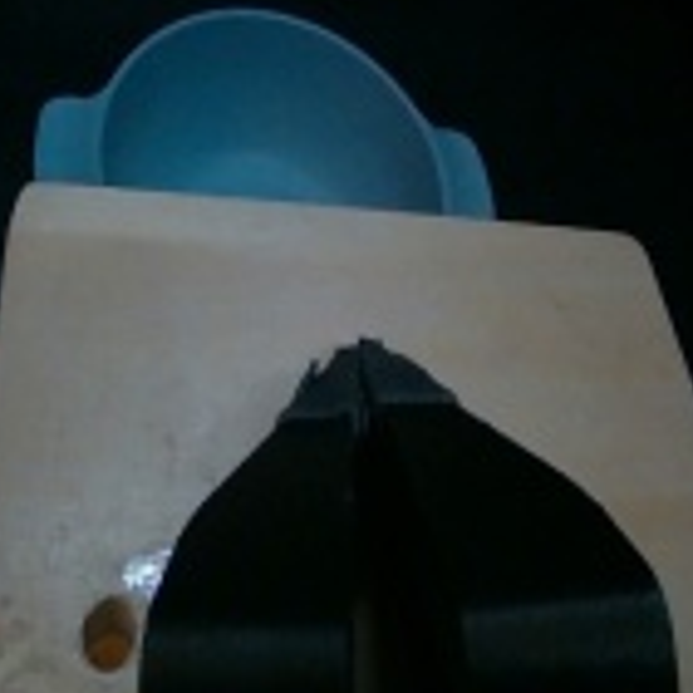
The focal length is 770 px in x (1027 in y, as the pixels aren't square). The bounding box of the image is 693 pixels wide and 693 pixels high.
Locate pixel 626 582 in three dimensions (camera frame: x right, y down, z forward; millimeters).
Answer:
(27, 17, 77)

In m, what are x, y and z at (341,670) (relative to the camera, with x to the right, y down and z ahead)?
(-0.001, 0.023, 0.073)

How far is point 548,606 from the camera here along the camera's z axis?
0.07 m

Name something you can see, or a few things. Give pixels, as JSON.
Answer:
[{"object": "bowl", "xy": [262, 115]}, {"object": "wooden box", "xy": [523, 420]}]

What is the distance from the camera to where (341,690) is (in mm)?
73

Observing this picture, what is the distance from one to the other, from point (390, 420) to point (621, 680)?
1.83 inches

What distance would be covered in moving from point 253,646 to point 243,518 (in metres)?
0.02

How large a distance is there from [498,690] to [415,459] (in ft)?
0.10

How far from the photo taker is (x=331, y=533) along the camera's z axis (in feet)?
0.29

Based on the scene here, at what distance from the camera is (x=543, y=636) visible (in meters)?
0.07

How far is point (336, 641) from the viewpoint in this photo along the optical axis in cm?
7.4

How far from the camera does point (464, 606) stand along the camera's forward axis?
7.7cm

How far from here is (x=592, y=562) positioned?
80 mm

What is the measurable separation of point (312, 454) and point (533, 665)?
3.9 cm

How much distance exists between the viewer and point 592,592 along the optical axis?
7.6cm

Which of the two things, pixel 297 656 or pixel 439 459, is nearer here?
pixel 297 656
